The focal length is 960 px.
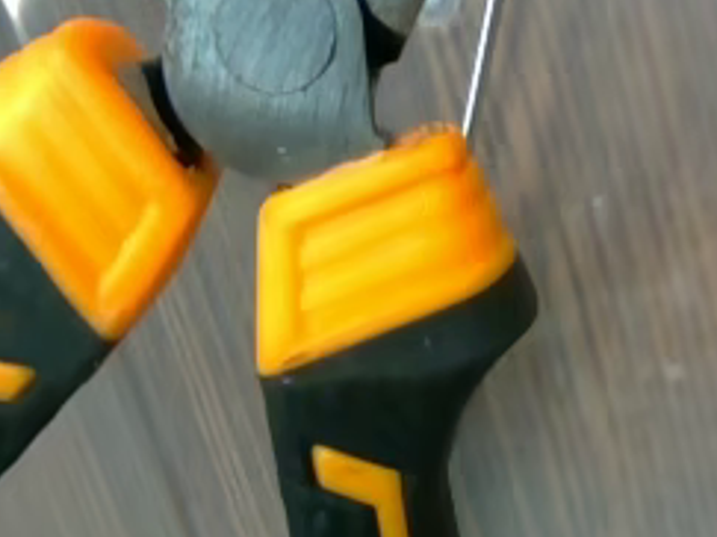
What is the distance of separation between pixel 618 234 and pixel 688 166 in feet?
0.054

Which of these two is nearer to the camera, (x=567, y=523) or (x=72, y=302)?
(x=72, y=302)

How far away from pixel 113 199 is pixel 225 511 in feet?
0.466

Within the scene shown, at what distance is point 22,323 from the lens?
67 millimetres

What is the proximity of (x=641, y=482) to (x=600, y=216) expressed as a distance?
5.1 cm

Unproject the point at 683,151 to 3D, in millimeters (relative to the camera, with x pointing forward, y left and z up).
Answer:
(162, -56, 20)

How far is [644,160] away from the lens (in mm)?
164

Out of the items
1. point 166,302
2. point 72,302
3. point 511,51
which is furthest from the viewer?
point 166,302

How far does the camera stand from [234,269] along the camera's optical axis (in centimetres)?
18.6

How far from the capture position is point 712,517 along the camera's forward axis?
0.174 metres

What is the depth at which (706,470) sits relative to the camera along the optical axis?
0.564ft

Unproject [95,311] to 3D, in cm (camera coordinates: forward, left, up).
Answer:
(6.8, 1.8, -0.3)

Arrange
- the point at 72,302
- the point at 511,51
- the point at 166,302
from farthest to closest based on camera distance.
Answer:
1. the point at 166,302
2. the point at 511,51
3. the point at 72,302

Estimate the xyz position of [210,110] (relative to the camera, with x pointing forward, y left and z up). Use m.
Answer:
(0.068, 0.010, 0.011)

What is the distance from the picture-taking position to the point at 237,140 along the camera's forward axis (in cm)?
6.8

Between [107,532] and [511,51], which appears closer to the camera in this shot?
[511,51]

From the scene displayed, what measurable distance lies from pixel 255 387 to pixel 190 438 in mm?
19

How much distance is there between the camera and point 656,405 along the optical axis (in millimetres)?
172

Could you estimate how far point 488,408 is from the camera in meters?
0.180

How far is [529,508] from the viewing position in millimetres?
182

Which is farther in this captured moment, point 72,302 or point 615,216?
point 615,216

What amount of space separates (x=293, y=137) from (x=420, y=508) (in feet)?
0.093
